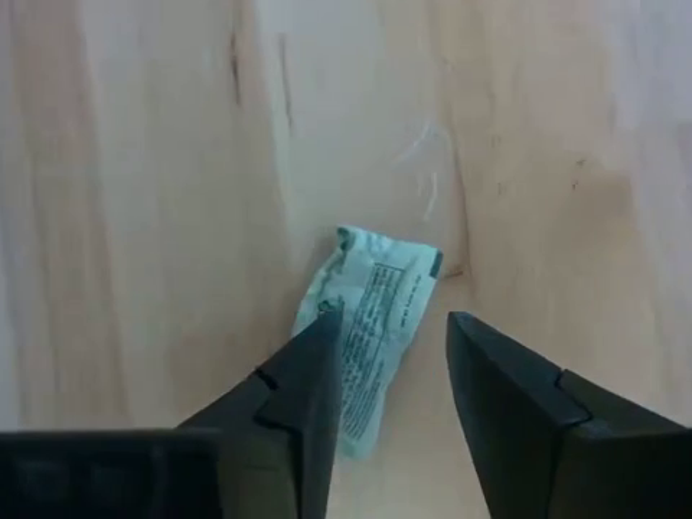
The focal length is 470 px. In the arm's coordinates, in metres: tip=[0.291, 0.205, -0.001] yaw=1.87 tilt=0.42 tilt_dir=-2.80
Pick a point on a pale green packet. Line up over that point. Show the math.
Pale green packet: at (374, 278)
Going straight down, the gripper lands at: (405, 335)
Gap right in the picture ≈ -0.007 m
Gap up in the picture ≈ 0.014 m
Picture right, in the arm's axes = (cos(yaw), sin(yaw)) = (cos(1.87), sin(1.87)) = (-0.295, 0.956)
Picture up, in the arm's axes = (-sin(yaw), cos(yaw)) = (-0.956, -0.295)
Move = gap right · picture right + gap up · picture up = -0.007 · (-0.295, 0.956) + 0.014 · (-0.956, -0.295) = (-0.011, -0.011) m
Target = tip + move = (0.291, 0.205) + (-0.011, -0.011) = (0.280, 0.194) m
Length of the move = √((-0.011)² + (-0.011)²) = 0.016 m
Lined up before moving (within 0.02 m)? 0.016 < 0.02, so yes
